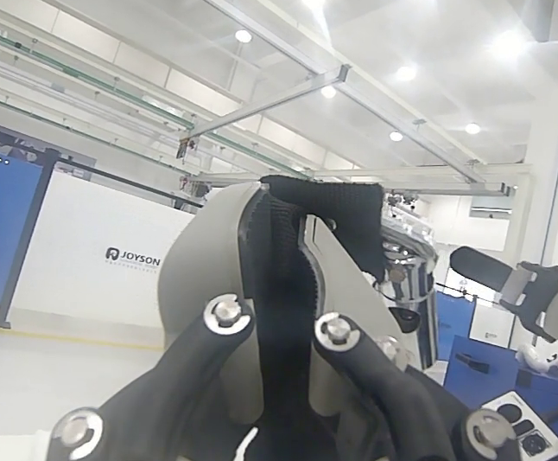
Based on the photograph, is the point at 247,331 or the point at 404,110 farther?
the point at 404,110

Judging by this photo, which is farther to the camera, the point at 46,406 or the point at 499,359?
the point at 46,406

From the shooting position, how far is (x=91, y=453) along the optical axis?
6.8 centimetres

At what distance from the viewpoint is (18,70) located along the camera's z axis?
19.403 feet

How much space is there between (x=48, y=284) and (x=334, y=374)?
3166 mm

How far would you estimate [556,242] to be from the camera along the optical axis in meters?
4.324

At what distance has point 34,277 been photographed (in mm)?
2765

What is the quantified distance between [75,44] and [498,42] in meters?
5.724

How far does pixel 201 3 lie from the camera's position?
4869 millimetres

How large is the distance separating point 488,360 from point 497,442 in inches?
42.39

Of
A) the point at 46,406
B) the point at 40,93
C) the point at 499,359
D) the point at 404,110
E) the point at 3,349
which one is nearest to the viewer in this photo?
the point at 499,359

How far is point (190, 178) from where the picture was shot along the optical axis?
6.845 m

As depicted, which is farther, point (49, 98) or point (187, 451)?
point (49, 98)

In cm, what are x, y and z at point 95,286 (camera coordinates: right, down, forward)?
(-131.2, 40.1, 297.1)

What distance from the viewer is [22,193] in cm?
263.8

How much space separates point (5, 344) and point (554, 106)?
18.622 feet

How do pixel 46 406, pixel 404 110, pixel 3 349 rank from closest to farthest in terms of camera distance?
pixel 46 406 < pixel 3 349 < pixel 404 110

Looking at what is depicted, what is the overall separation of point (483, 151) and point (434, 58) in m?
1.868

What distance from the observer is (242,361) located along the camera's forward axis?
9.5 centimetres

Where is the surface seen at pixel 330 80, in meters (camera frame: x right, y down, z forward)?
(0.578, -1.687, 4.610)

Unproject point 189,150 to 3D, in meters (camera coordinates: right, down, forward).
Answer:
(-1.507, -1.358, 7.015)

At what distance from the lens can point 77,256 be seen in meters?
2.870

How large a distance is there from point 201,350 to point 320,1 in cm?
519.7
